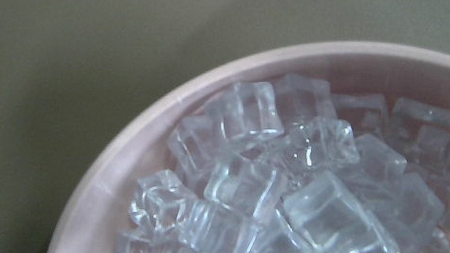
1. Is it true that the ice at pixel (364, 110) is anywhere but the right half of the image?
No.
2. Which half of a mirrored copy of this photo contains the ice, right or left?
Left.
